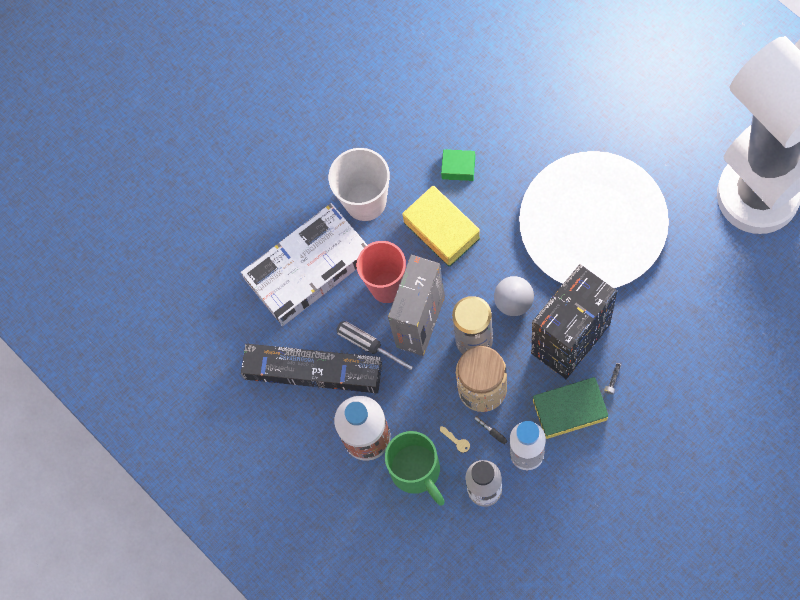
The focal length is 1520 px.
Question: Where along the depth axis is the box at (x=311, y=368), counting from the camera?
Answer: Around 2.15 m.

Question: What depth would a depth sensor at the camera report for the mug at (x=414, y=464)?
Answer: Around 2.13 m.

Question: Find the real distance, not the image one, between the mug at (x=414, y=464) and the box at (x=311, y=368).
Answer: Around 0.20 m.

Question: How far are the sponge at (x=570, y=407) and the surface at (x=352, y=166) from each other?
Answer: Around 0.47 m.

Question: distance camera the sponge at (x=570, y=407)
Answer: Around 2.11 m.

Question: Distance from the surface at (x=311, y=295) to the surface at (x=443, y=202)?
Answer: Around 0.23 m.

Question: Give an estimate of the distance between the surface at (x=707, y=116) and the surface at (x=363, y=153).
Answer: Around 0.52 m.

